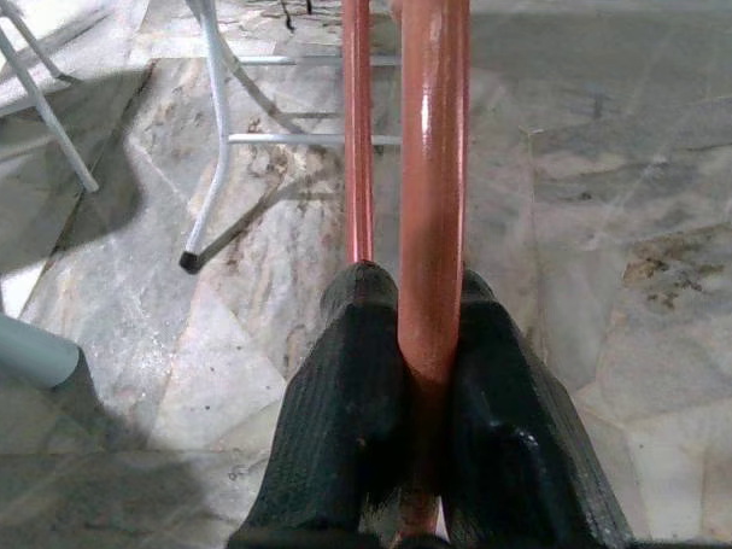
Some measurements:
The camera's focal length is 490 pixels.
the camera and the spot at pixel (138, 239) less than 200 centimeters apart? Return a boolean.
True
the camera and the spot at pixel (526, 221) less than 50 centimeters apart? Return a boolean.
False
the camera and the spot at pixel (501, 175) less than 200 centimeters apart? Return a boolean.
True
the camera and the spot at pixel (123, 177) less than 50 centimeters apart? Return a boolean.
False
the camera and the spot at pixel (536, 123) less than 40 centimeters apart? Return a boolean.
False
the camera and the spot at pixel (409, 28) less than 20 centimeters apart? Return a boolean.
True
